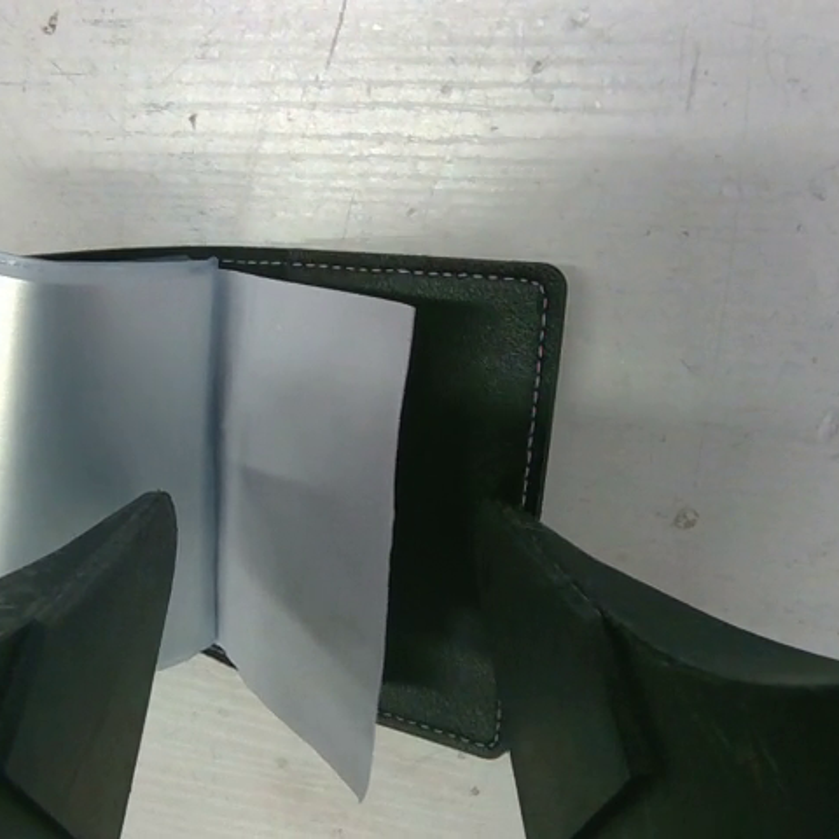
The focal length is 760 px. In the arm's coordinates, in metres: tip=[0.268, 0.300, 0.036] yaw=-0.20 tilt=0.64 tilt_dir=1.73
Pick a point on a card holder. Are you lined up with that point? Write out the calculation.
Card holder: pixel (490, 305)
Going straight down, the gripper lands at: (335, 493)
Gap right in the picture ≈ 0.029 m
Gap up in the picture ≈ 0.039 m
Picture right, in the arm's axes = (cos(yaw), sin(yaw)) = (cos(-0.20), sin(-0.20)) = (0.980, -0.199)
Picture up, in the arm's axes = (-sin(yaw), cos(yaw)) = (0.199, 0.980)
Move = gap right × picture right + gap up × picture up = 0.029 × (0.980, -0.199) + 0.039 × (0.199, 0.980) = (0.036, 0.032) m
Goal = tip + move = (0.268, 0.300) + (0.036, 0.032) = (0.304, 0.332) m
Length of the move = √(0.036² + 0.032²) = 0.048 m
Lined up (within 0.02 m)? 0.048 ≥ 0.02, so no
